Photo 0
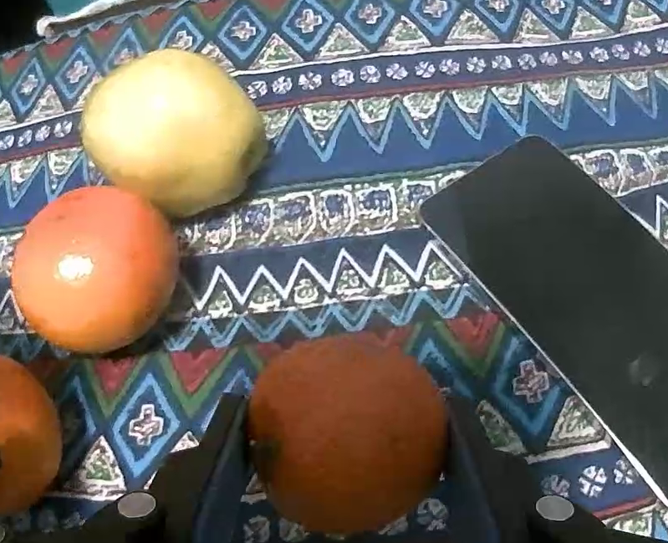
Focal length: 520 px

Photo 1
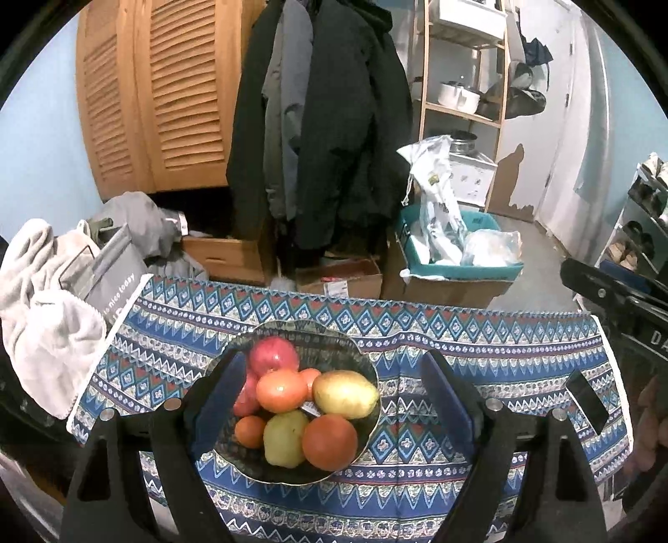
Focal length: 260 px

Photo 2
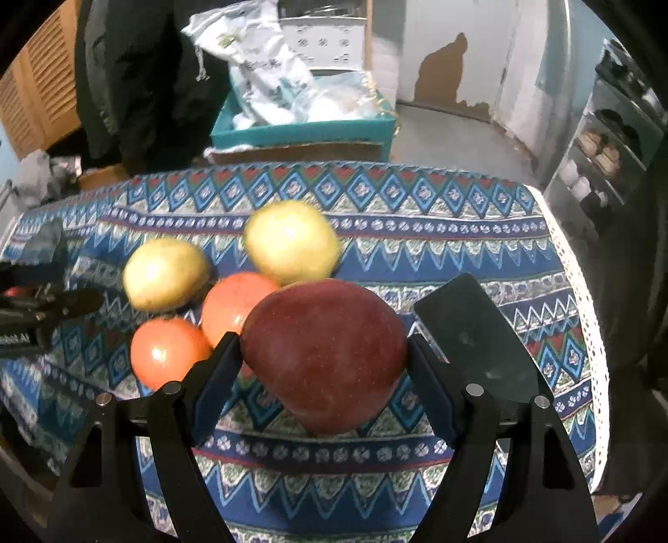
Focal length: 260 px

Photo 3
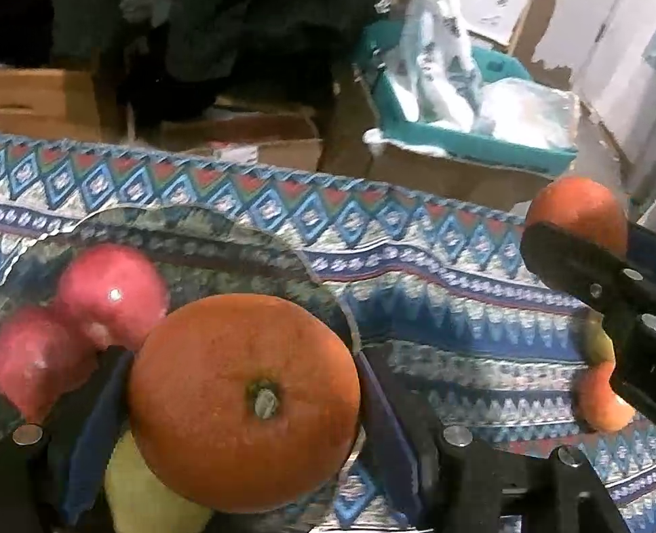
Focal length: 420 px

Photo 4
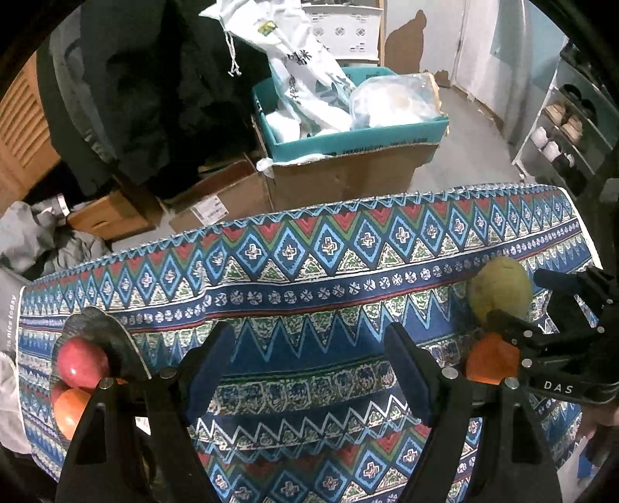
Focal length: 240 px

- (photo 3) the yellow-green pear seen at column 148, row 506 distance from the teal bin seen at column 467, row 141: 53 cm
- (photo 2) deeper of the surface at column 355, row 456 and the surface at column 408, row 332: the surface at column 408, row 332
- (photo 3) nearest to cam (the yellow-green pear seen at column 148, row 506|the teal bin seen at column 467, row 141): the yellow-green pear
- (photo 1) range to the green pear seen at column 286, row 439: 25 cm
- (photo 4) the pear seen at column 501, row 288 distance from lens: 15 cm
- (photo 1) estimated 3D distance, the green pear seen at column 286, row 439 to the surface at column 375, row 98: 68 cm
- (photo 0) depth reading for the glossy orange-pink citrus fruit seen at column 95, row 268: 16 cm
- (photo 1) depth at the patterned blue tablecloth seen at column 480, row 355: 38 cm
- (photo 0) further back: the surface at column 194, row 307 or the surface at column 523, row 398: the surface at column 194, row 307
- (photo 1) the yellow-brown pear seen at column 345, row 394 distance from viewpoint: 27 cm
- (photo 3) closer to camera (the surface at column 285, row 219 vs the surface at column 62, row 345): the surface at column 62, row 345
